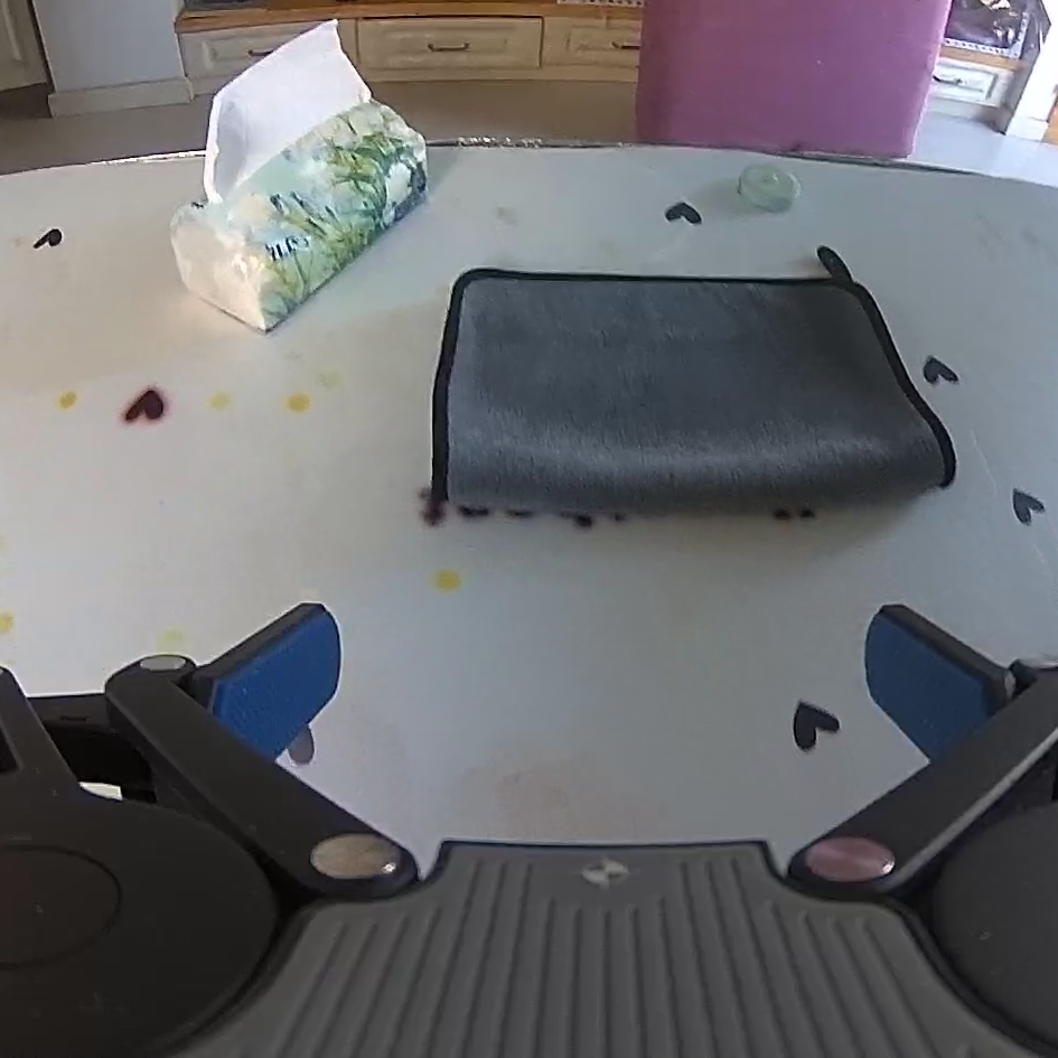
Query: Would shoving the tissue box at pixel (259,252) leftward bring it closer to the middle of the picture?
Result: no
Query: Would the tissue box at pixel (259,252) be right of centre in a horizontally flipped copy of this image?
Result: yes
